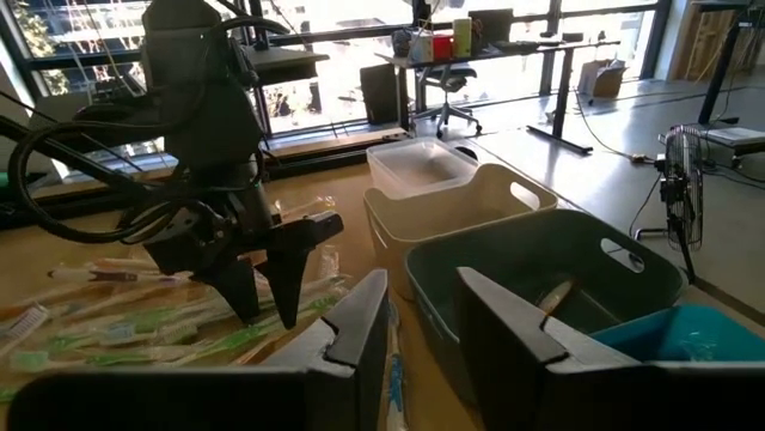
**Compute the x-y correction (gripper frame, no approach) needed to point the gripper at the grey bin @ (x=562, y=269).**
right: 17.4 cm, down: 14.6 cm

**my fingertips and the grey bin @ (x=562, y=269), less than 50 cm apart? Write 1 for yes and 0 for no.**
1

